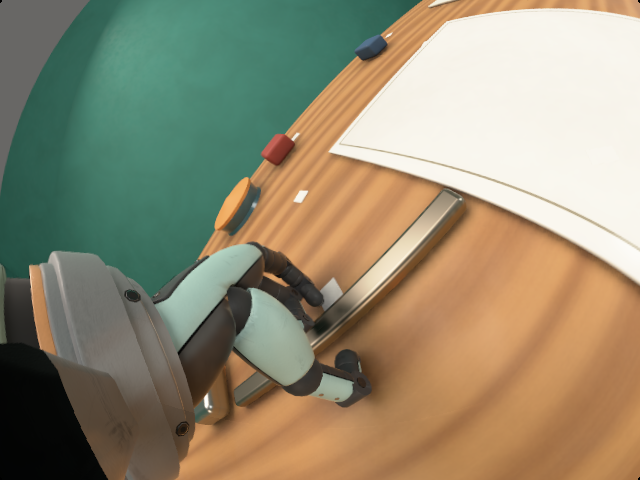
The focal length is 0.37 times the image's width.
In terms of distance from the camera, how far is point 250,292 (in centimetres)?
8.0

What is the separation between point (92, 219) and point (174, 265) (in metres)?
0.963

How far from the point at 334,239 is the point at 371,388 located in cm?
11.5

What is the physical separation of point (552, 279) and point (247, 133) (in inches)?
83.49

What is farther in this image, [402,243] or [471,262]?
[402,243]

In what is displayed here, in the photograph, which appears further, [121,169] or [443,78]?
[121,169]

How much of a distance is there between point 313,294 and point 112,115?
228.2cm

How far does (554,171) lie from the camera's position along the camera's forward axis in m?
0.078

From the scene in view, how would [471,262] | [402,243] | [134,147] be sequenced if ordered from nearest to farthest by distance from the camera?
[471,262] → [402,243] → [134,147]

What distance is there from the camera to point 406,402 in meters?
0.089

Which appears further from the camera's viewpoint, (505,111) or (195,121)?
(195,121)

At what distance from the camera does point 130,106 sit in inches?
51.17

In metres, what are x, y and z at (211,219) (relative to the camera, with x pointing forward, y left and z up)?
(2.020, 0.984, 0.186)

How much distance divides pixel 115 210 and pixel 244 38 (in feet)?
6.096

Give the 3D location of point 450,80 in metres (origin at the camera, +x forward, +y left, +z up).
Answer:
(0.170, -0.125, 0.153)

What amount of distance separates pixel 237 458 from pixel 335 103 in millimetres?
474

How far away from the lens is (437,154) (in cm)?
14.6

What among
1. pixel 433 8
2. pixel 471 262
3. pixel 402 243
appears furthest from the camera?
pixel 433 8

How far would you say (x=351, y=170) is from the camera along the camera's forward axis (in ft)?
0.710

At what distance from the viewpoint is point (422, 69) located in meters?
0.215

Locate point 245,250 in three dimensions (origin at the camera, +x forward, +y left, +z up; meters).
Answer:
(0.102, 0.033, -0.005)

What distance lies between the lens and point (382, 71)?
29.3 cm

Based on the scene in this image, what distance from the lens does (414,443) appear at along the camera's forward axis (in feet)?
0.242
